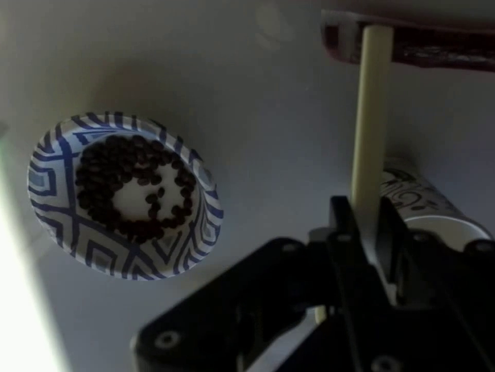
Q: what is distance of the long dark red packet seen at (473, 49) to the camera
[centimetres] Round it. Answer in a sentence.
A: The long dark red packet seen at (473, 49) sits 25 cm from the camera.
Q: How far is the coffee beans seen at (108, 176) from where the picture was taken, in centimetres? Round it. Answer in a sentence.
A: The range from the camera to the coffee beans seen at (108, 176) is 31 cm.
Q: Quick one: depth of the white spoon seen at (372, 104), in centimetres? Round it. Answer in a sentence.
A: From the viewpoint of this photo, the white spoon seen at (372, 104) is 15 cm away.
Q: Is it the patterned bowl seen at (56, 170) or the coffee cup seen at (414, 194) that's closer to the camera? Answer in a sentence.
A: When the patterned bowl seen at (56, 170) and the coffee cup seen at (414, 194) are compared by distance to the camera, the closer is the coffee cup.
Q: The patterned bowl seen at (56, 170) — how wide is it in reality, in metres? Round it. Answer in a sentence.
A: Edge to edge, the patterned bowl seen at (56, 170) spans 0.14 m.
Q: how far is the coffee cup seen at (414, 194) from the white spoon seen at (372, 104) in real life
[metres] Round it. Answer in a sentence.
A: The white spoon seen at (372, 104) and the coffee cup seen at (414, 194) sit about 0.09 m from each other.
